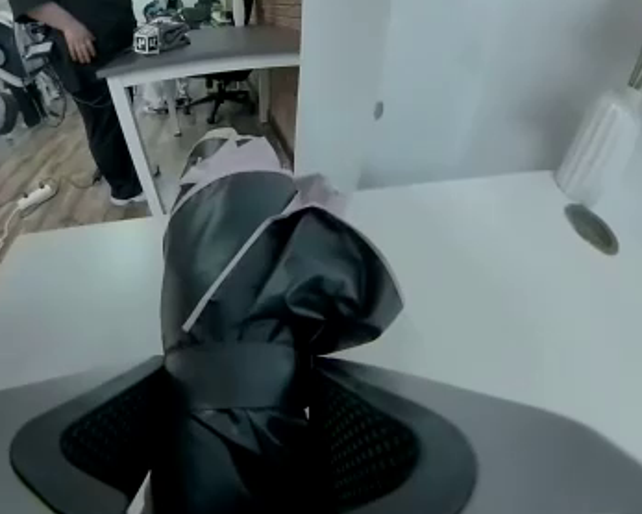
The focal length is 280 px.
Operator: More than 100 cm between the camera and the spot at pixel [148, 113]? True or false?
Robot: True.
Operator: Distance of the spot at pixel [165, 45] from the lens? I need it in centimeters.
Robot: Roughly 72.7 cm from the viewpoint.
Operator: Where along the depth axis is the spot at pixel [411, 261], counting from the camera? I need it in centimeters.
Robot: That's 18.9 cm.
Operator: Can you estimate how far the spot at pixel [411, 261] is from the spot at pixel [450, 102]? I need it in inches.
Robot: Around 14.1 in.
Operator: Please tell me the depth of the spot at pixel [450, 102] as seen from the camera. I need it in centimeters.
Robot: 40.7 cm, roughly.
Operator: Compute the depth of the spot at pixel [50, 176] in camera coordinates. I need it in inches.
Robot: Around 52.5 in.
